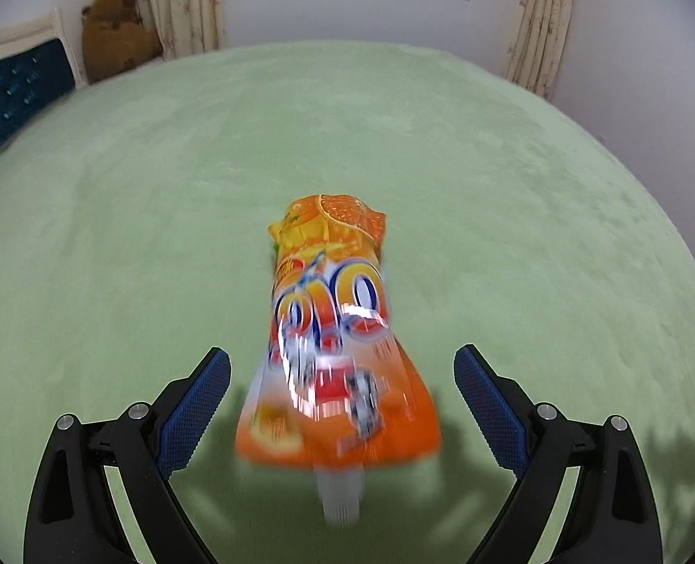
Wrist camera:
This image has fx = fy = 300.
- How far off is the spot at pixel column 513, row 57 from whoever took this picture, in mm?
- The spot at pixel column 513, row 57 sits about 1325 millimetres away.
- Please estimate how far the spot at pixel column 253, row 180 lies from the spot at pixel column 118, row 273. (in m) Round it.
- I get 0.15 metres.
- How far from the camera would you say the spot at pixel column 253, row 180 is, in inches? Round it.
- The spot at pixel column 253, row 180 sits about 10 inches away.
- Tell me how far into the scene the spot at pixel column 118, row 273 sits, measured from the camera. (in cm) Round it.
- Estimated at 18 centimetres.
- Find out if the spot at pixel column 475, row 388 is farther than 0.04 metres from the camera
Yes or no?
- yes
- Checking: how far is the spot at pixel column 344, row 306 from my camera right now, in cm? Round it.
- 13 centimetres from the camera.
